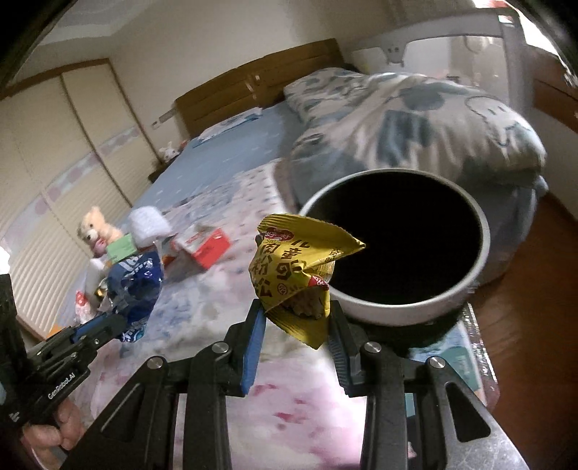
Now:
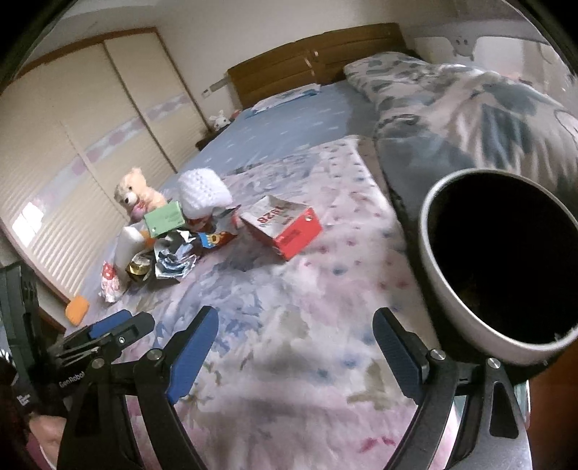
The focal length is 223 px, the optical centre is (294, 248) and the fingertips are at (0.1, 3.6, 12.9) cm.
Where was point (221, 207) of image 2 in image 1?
[163, 236]
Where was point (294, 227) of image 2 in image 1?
[207, 244]
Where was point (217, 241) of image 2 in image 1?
[161, 263]
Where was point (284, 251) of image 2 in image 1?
[203, 262]
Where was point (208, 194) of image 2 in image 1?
[151, 227]
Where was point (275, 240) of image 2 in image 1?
[193, 255]
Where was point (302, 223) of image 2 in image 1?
[212, 240]
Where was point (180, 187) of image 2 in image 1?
[130, 223]
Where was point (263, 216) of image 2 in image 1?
[189, 239]
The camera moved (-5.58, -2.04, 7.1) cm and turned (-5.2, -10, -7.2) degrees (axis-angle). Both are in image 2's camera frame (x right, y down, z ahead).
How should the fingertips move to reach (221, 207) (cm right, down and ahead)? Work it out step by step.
In image 1: (163, 236)
Lens distortion: too large to triangulate
Depth ≈ 27.0 cm
Right of the camera ≈ -9.2 cm
Down from the camera ≈ -5.1 cm
From the fingertips = (right, down, depth) − fingertips = (-9.2, -5.1, 27.0) − (0.1, 3.6, 12.9) = (-9.3, -8.7, 14.1) cm
Would the fingertips close on that exact spot? no
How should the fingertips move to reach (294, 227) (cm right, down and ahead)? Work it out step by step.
In image 1: (207, 244)
Lens distortion: too large to triangulate
Depth ≈ 19.7 cm
Right of the camera = (x − centre x) × depth / focal length = (294 − 294) × 19.7 / 223 = 0.0 cm
Down from the camera = (y − centre y) × depth / focal length = (227 − 248) × 19.7 / 223 = -1.9 cm
From the fingertips = (right, down, depth) − fingertips = (0.0, -1.9, 19.7) − (0.1, 3.6, 12.9) = (-0.1, -5.5, 6.8) cm
Would the fingertips close on that exact spot? no
